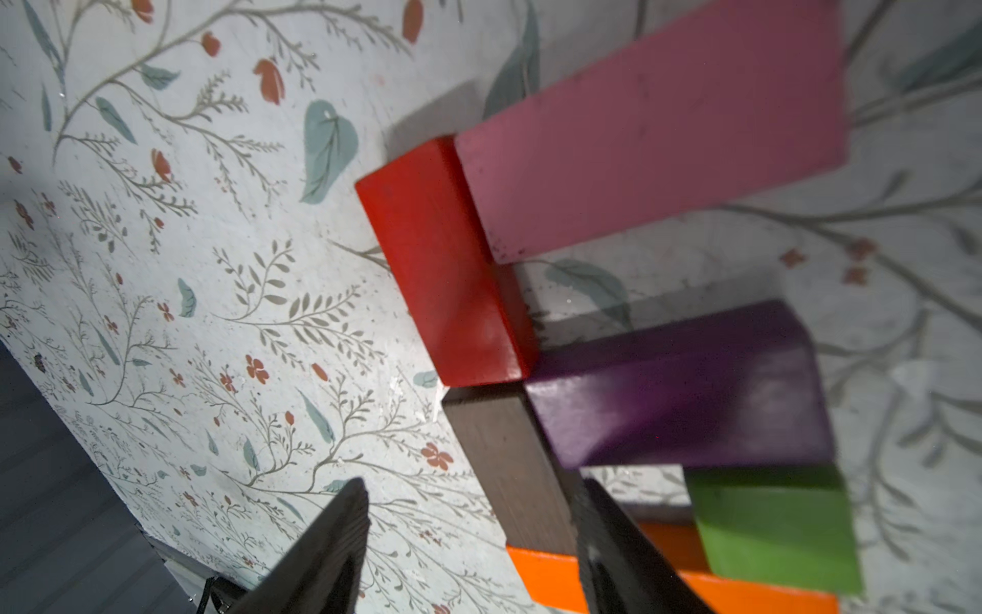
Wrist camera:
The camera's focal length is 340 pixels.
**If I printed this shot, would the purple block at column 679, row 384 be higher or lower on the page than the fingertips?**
higher

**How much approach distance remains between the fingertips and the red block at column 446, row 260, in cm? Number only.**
2.0

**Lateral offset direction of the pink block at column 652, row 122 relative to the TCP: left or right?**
right

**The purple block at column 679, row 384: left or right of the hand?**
right

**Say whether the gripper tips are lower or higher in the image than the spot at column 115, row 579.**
higher

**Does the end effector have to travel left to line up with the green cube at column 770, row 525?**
no

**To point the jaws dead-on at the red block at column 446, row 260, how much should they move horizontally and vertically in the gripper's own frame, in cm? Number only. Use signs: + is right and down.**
(-0.8, -5.7)

